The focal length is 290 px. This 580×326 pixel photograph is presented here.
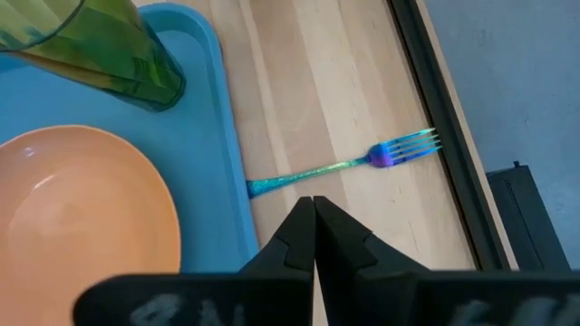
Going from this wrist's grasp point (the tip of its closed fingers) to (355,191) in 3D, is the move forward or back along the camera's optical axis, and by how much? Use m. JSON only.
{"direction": "forward", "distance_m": 0.185}

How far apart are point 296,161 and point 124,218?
18.9cm

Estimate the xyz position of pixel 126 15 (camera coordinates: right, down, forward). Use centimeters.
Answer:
(-11.5, -10.5, 20.7)

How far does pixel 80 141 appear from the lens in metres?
0.310

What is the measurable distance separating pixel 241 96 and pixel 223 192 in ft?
0.345

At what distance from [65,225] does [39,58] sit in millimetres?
204

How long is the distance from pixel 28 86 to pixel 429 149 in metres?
0.457

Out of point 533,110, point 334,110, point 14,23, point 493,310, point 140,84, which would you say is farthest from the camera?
point 533,110

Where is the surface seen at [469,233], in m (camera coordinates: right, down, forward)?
(0.167, 0.064, 0.269)

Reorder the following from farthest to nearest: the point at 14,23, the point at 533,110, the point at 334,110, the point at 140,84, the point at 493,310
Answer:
1. the point at 533,110
2. the point at 334,110
3. the point at 140,84
4. the point at 14,23
5. the point at 493,310

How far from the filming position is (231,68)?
327mm

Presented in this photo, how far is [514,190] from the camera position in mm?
611

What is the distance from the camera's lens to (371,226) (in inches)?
11.32

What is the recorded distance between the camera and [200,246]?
0.986ft

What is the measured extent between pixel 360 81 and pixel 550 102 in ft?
3.748

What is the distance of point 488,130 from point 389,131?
38.35 inches

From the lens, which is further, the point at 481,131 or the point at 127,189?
the point at 481,131

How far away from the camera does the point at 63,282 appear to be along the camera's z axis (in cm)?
30.1

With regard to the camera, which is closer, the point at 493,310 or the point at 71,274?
the point at 493,310

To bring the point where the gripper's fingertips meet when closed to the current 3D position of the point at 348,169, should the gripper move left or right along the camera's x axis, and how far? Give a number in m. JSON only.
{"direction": "right", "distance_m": 0.050}

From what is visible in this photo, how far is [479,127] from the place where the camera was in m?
1.052

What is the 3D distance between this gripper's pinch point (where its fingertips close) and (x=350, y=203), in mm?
192

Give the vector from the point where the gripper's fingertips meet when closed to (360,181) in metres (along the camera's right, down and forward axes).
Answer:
(0.061, 0.000, 0.186)

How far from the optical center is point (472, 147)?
27.9cm

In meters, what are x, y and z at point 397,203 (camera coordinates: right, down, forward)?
(0.106, 0.039, 0.288)

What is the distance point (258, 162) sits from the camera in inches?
12.14

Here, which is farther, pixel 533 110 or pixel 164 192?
pixel 533 110
